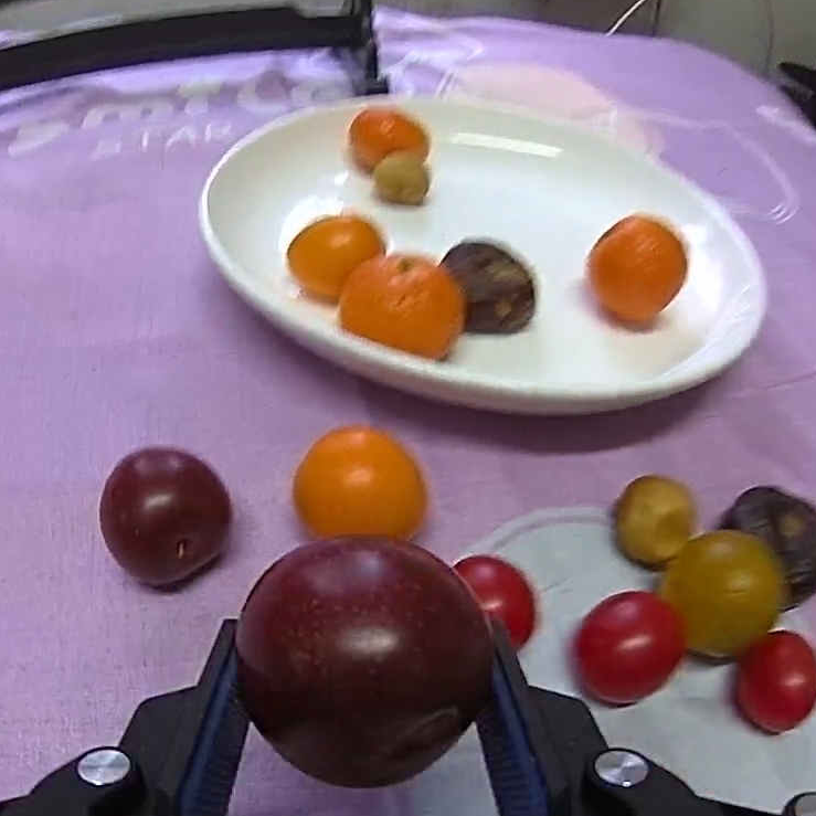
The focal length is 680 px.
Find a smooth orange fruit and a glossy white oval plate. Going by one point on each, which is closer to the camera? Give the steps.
Smooth orange fruit: pixel (358, 483), depth ≈ 18.6 cm
Glossy white oval plate: pixel (722, 342), depth ≈ 23.5 cm
Comparison: 18.6 < 23.5
Closer to the camera: smooth orange fruit
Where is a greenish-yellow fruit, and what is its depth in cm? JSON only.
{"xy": [722, 593], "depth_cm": 16.5}
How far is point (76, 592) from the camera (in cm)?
19.2
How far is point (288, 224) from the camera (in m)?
0.303
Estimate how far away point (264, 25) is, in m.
0.407
